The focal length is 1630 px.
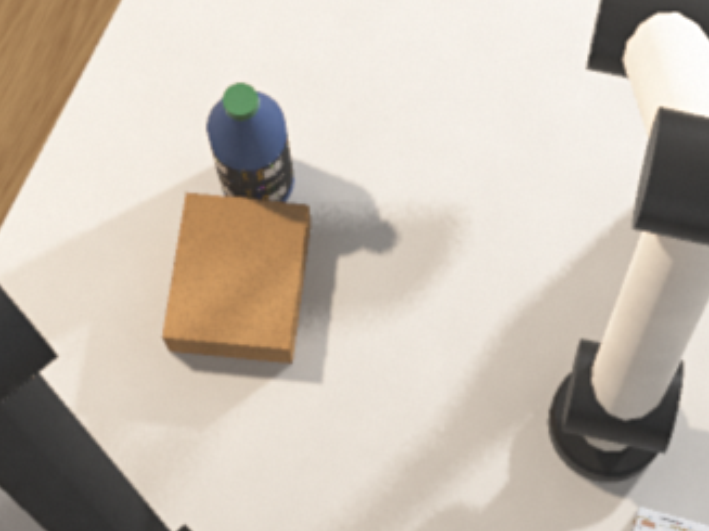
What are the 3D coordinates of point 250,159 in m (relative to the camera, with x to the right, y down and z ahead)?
(-0.090, -0.093, 1.426)

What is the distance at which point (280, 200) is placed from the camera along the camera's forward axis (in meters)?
1.544

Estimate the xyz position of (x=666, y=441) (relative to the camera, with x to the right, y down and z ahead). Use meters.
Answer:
(0.259, 0.146, 1.345)

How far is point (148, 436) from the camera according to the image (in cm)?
149.3

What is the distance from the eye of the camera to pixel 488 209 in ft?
5.096

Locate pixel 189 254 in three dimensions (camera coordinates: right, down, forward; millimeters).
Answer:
(-149, -10, 1493)

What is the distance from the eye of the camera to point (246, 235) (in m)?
1.498

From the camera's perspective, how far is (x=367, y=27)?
5.300ft

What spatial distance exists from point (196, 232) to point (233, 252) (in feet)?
0.127

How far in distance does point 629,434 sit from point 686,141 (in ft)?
1.338

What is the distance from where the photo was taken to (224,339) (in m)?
1.468

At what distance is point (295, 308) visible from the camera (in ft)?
4.866

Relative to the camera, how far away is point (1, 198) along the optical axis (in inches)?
92.16

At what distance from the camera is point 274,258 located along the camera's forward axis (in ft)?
4.889
